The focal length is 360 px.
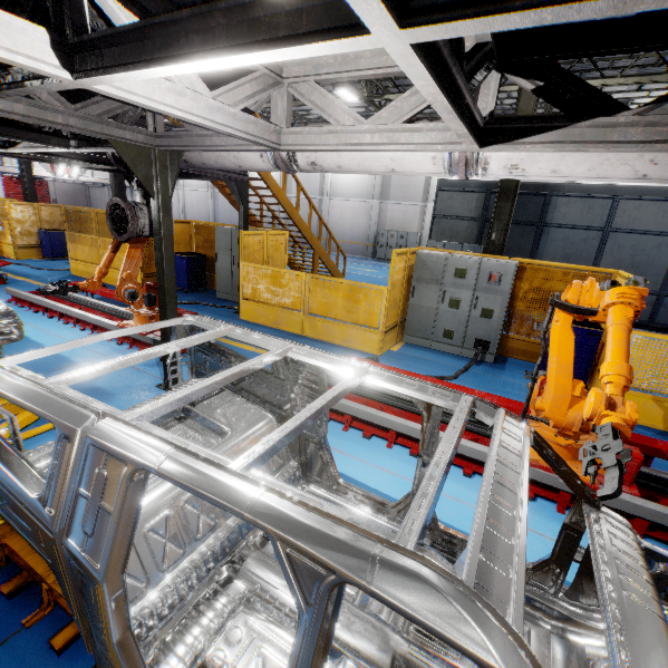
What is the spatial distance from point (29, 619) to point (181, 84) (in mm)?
3925

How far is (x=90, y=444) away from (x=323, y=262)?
12507 mm

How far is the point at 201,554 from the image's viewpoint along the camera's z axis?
231 centimetres

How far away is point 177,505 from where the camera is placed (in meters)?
2.30

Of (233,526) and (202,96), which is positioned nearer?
(233,526)

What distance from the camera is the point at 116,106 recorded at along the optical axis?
419 cm

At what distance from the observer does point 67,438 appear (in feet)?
5.20

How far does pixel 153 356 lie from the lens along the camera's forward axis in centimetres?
235

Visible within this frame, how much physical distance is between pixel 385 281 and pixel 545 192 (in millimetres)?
7293

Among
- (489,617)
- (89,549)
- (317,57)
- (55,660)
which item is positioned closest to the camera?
(489,617)

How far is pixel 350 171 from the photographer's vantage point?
3808 mm

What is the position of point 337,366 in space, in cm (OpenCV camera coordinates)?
(2, 22, 243)

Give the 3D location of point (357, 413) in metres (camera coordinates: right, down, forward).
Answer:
(0.31, 1.06, 4.77)

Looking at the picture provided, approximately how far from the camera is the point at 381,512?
2898mm

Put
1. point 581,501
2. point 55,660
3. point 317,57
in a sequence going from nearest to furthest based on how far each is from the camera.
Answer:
point 581,501, point 55,660, point 317,57

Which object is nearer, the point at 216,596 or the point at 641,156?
the point at 216,596

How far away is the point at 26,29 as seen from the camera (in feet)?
6.21

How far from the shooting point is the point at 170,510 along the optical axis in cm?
225

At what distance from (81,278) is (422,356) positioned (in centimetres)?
1191

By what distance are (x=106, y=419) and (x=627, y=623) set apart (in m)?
2.33

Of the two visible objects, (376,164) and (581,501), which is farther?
(376,164)

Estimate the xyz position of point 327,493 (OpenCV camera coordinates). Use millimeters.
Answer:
(-58, 1399, 3112)

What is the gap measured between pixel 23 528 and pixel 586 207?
15570 millimetres
